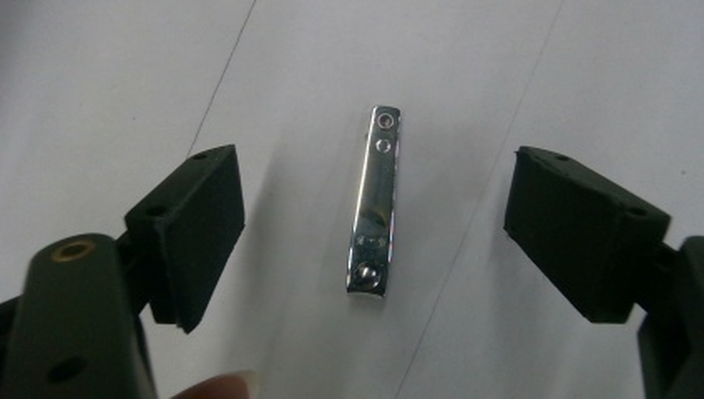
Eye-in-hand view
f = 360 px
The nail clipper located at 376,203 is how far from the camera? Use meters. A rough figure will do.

0.11

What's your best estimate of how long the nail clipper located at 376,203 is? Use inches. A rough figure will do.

2

